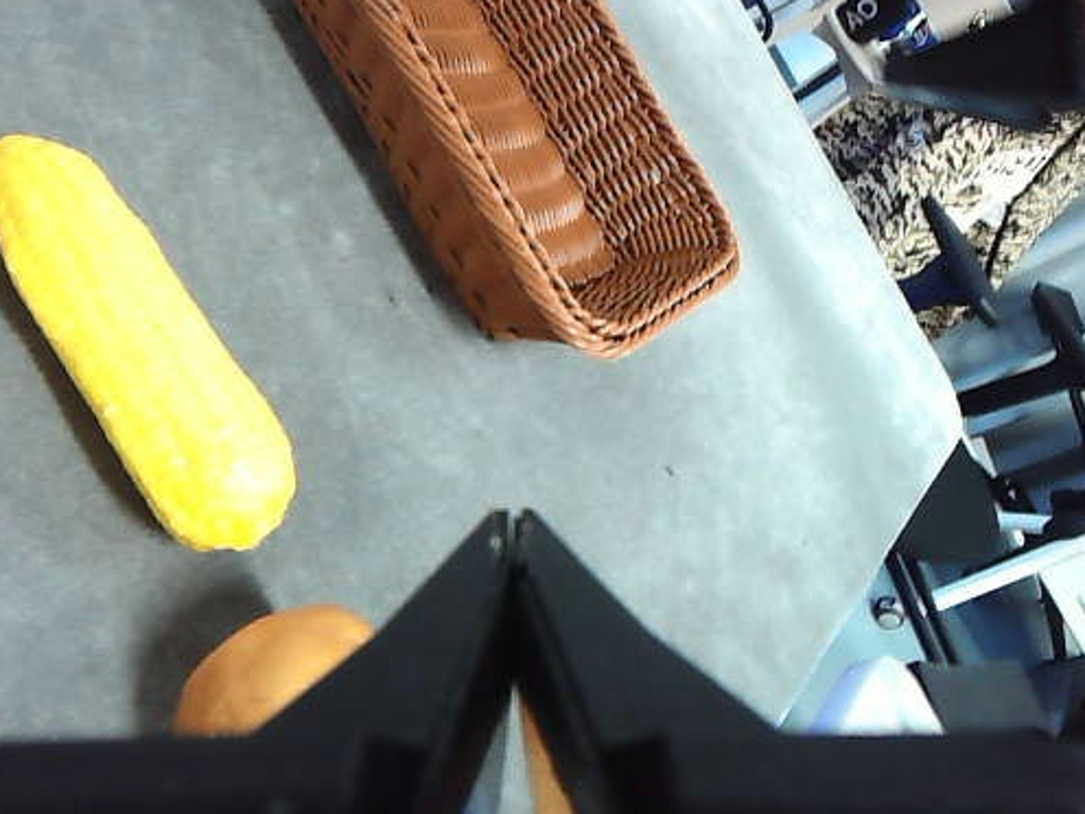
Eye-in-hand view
To slide the yellow vegetable near (134, 344) to the nearest side edge of the photo, which way should it move, left or right?
Answer:
Left
Which half of the photo, left or right, would you crop off to get rid of the potato near (265, 672)?
Answer:
Left
